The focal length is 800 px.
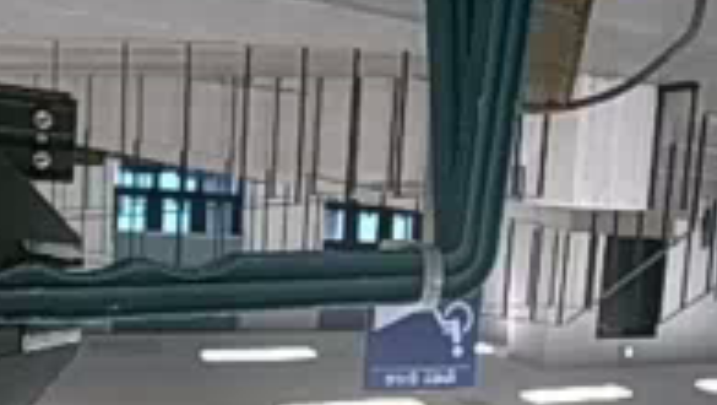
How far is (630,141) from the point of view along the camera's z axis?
5.39 meters

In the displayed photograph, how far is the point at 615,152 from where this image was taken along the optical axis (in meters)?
5.33

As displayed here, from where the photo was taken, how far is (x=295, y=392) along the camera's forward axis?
607.6 cm

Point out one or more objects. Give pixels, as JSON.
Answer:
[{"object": "handle", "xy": [487, 79]}]

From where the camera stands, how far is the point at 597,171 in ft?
17.28
